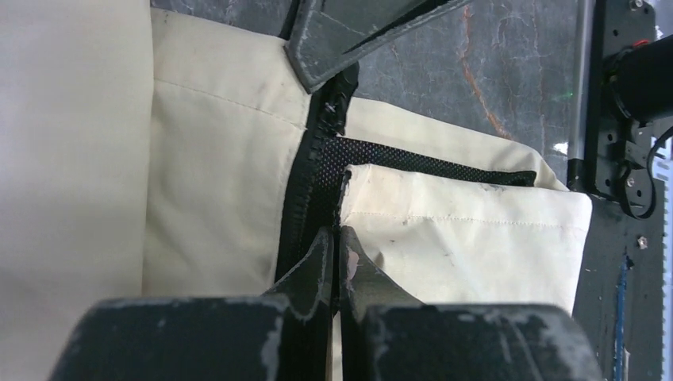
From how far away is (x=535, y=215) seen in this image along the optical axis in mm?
196

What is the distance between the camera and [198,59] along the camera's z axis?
10.7 cm

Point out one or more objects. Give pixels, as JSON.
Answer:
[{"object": "dark zipper", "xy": [305, 198]}]

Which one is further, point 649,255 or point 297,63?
point 649,255

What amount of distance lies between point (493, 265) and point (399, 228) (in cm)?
6.2

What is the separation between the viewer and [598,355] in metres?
0.271

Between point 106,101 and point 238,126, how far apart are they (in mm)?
39

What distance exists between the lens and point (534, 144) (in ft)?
0.894

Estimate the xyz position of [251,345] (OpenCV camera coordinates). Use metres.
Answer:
(-0.008, 0.014, 0.031)

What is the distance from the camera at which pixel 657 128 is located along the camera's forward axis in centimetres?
31.2

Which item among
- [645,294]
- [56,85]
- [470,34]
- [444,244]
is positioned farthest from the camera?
[645,294]

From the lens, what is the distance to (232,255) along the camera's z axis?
121mm

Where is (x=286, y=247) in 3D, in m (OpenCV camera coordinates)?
(-0.019, 0.019, 0.120)

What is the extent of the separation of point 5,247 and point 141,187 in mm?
37

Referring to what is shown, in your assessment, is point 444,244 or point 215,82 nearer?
point 215,82

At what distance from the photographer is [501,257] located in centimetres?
18.6

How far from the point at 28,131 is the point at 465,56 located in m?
0.258

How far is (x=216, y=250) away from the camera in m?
0.121
